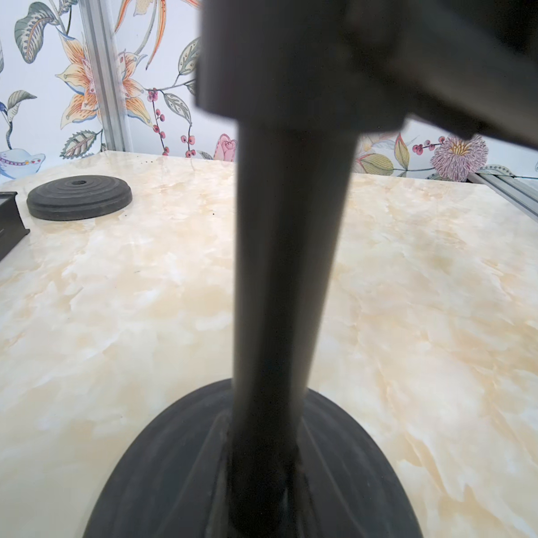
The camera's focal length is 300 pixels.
the disc located at (x=80, y=197) distance (gripper tips)	33.8 cm
